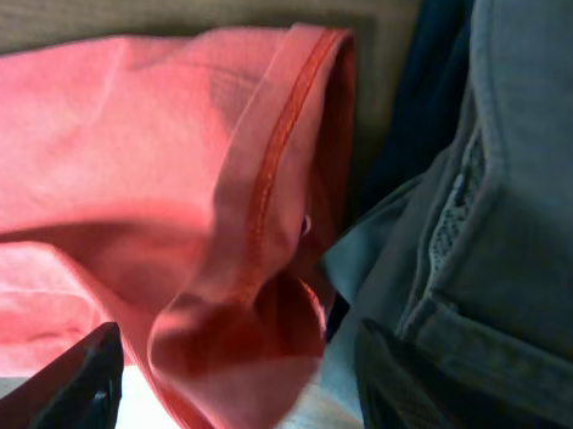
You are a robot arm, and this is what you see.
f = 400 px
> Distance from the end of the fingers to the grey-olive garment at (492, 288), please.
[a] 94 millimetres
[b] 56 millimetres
b
